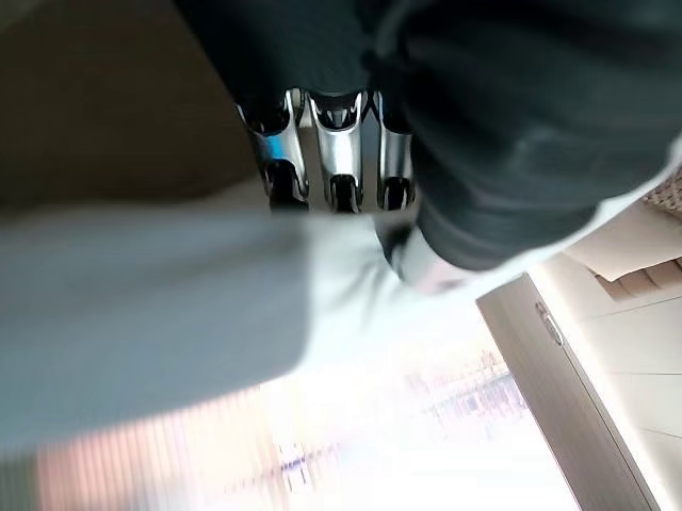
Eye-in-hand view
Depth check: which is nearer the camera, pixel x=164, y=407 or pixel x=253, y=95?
Pixel x=253, y=95
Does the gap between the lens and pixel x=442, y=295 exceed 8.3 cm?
Yes
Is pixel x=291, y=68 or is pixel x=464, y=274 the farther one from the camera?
Pixel x=464, y=274
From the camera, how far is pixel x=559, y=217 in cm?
7.3 cm
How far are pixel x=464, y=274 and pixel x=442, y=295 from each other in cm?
1.6 cm
